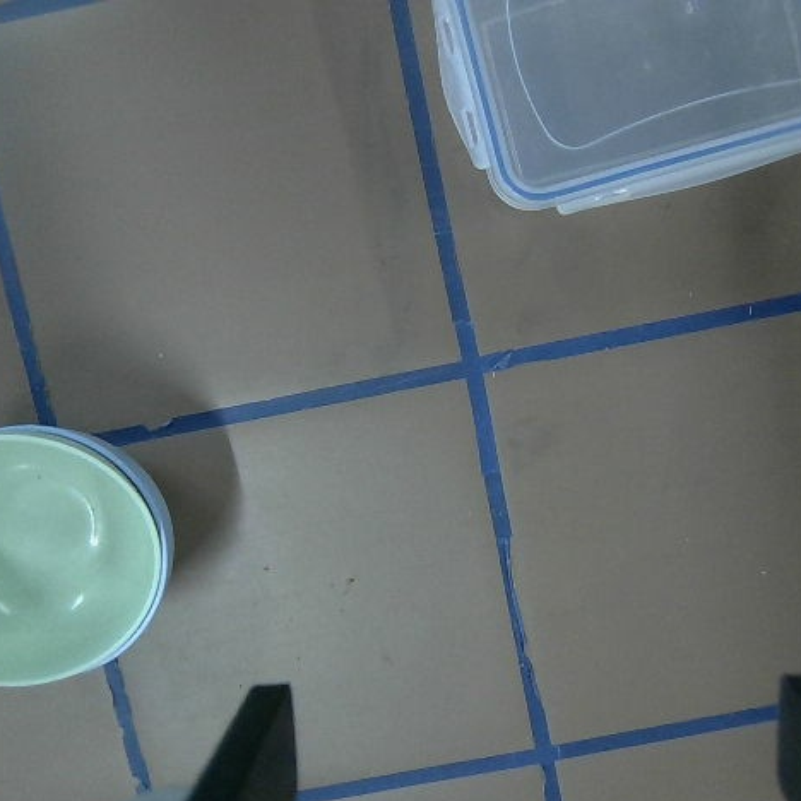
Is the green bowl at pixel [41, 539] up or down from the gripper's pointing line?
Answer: down
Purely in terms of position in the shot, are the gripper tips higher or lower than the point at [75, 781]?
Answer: higher
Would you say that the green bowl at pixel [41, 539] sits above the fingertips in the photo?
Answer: yes
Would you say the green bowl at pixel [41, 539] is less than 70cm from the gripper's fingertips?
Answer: yes
